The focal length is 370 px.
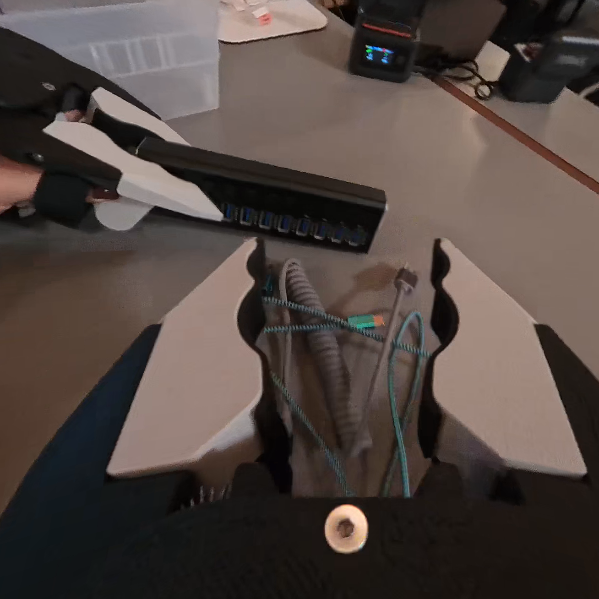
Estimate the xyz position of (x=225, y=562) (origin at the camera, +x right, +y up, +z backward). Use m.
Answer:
(-0.009, -0.033, -0.052)

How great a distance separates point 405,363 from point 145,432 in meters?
0.21

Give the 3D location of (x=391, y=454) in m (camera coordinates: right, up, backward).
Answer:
(0.058, -0.093, -0.224)

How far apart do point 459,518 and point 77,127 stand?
0.849ft

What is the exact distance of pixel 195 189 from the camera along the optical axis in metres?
0.25

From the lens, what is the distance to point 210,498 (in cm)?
7.3

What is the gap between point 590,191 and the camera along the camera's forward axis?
1.141 ft

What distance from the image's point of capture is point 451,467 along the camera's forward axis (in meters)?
0.06

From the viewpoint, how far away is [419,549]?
49mm

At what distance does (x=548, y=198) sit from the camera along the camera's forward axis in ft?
1.11

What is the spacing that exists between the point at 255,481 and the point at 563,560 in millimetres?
44

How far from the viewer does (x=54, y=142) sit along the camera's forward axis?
0.21m

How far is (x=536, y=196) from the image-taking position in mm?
338

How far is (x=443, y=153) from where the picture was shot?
362 millimetres

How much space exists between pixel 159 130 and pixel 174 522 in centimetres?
26.1

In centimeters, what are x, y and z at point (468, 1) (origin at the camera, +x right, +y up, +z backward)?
(23.5, 41.2, -44.9)
